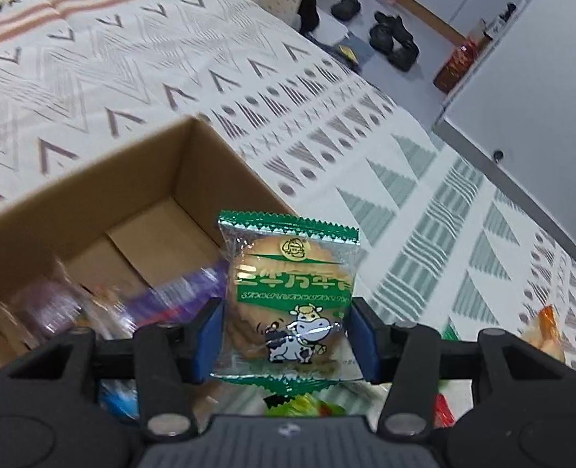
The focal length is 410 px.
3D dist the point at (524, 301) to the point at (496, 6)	228 cm
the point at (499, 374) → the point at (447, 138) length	156 cm
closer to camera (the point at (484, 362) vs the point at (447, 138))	the point at (484, 362)
